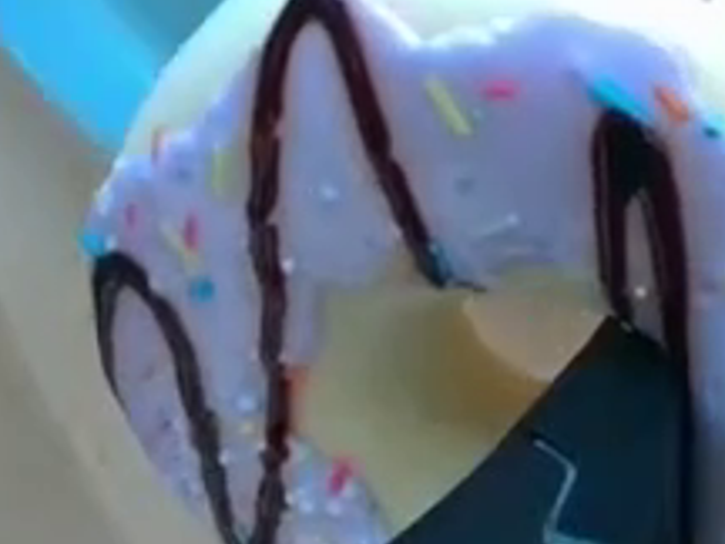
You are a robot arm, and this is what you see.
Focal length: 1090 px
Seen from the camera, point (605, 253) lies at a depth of nine centimetres.
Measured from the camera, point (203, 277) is eleven centimetres away.
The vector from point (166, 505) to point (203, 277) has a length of thirteen centimetres.
